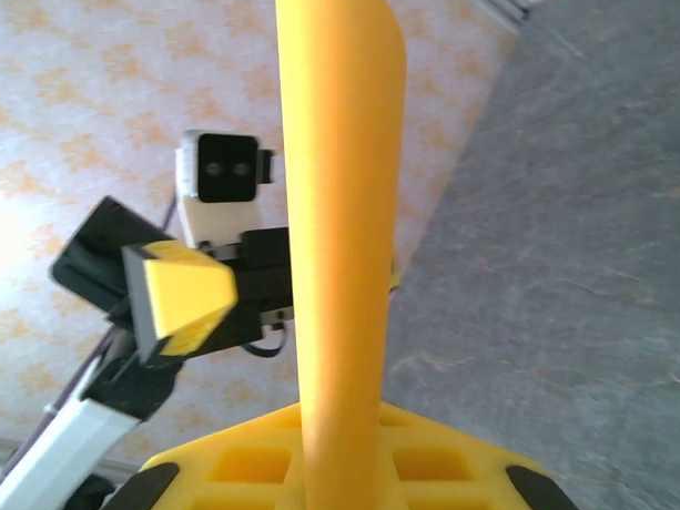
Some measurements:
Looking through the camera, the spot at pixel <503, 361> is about 476 millimeters away.
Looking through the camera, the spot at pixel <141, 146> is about 648 millimeters away.
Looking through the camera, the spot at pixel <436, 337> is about 597 millimeters away.
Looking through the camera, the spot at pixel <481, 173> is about 654 millimeters away.
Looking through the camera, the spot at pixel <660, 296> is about 356 millimeters away.
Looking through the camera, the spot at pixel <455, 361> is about 546 millimeters away.
